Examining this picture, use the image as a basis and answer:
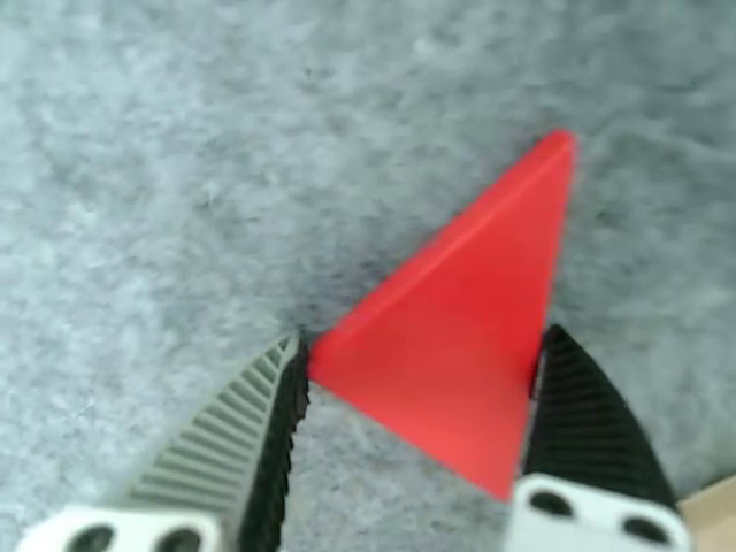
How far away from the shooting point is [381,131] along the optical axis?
0.078 metres

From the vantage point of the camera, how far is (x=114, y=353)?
10.6 cm

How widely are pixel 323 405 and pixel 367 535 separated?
0.054 metres

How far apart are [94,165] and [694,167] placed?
93mm

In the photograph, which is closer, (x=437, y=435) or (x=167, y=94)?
(x=167, y=94)

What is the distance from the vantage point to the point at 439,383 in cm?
10.3

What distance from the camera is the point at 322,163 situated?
0.266ft

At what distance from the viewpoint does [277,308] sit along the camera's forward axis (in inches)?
3.83

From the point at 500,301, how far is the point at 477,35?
44mm

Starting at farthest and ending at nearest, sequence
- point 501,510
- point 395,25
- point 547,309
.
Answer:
point 501,510, point 547,309, point 395,25

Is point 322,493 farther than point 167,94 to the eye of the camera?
Yes

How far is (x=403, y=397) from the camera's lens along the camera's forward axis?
0.105 meters

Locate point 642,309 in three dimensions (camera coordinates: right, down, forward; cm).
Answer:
(5.1, 0.7, 9.5)

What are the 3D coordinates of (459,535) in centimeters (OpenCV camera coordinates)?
(2.7, 7.0, 14.0)

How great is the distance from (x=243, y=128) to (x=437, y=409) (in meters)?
0.066

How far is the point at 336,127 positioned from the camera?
7.8 centimetres

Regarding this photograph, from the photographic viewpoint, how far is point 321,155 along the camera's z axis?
0.264ft

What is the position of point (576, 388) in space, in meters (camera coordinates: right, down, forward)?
(0.039, 0.021, 0.092)

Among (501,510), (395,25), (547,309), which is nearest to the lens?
(395,25)

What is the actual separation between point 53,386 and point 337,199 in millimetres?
78

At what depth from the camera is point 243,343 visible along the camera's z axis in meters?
0.102

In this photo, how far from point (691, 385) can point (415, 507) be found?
2.73 inches
